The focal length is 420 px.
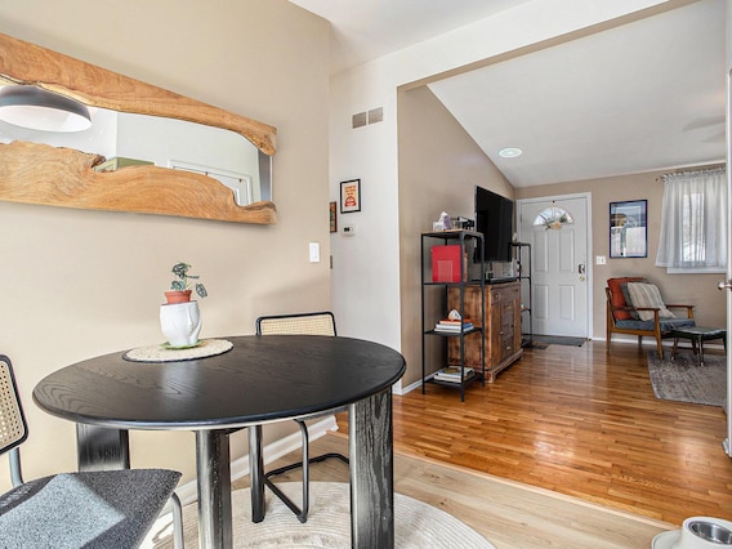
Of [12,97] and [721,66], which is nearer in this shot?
[12,97]

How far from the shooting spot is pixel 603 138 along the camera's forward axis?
14.8 feet

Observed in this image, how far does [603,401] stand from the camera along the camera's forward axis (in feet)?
10.4

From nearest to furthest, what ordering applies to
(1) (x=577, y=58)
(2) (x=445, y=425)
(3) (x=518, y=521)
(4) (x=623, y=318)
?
(3) (x=518, y=521), (2) (x=445, y=425), (1) (x=577, y=58), (4) (x=623, y=318)

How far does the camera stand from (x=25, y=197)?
132 cm

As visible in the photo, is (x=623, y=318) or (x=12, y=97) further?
(x=623, y=318)

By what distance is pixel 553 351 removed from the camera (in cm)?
494

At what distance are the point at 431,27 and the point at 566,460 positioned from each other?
284 centimetres

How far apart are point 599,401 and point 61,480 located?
10.9ft

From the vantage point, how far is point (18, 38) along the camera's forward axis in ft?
4.37

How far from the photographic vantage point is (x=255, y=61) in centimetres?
218

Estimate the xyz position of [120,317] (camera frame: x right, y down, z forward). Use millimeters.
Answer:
(-966, 169, 1607)

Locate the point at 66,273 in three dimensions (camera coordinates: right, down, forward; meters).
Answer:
(-1.07, 0.00, 1.45)

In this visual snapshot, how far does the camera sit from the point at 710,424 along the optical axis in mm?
2666

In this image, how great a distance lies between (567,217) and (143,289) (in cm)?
557

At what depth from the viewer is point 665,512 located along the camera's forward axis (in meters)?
1.73

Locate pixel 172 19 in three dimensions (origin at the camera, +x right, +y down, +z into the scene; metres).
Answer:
(-0.84, -1.10, 1.78)

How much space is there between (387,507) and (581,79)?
370cm

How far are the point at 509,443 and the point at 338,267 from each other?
1912 millimetres

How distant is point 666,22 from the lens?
2.87 metres

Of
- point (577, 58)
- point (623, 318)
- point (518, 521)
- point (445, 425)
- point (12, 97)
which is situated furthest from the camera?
point (623, 318)

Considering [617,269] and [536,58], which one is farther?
[617,269]

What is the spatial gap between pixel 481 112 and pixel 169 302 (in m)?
3.73
